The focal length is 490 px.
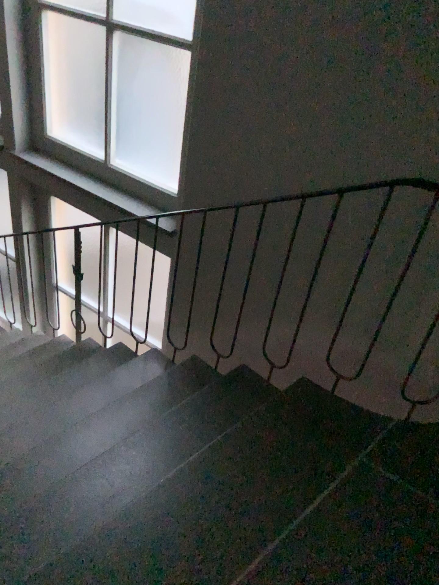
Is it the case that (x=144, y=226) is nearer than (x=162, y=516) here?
No

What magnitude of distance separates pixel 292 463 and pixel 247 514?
0.86 feet

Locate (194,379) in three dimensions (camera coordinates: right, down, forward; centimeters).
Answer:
(-12, 45, 234)

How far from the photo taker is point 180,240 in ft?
9.09

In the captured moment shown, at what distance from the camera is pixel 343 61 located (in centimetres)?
190

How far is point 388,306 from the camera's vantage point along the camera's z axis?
1796 mm

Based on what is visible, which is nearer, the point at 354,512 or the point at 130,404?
the point at 354,512

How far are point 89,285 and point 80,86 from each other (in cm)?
161

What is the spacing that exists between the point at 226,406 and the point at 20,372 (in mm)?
1564

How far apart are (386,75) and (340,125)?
0.25m

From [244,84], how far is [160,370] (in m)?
1.45

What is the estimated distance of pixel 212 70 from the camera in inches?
90.0

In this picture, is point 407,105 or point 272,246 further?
point 272,246

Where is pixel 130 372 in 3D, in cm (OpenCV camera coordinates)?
(-47, 46, 258)

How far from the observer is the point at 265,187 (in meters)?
2.33

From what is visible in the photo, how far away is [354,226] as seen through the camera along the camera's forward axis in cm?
211

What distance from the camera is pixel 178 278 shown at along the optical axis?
2875 mm

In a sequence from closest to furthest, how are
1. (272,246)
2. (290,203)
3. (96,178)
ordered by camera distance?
1. (290,203)
2. (272,246)
3. (96,178)

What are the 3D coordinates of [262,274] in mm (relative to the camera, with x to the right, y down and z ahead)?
(220, -60, 2414)

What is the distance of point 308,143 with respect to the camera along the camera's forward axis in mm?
2115

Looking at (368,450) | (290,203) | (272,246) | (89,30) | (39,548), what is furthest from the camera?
(89,30)

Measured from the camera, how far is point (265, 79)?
2.12 meters

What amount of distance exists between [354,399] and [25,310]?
9.13 ft
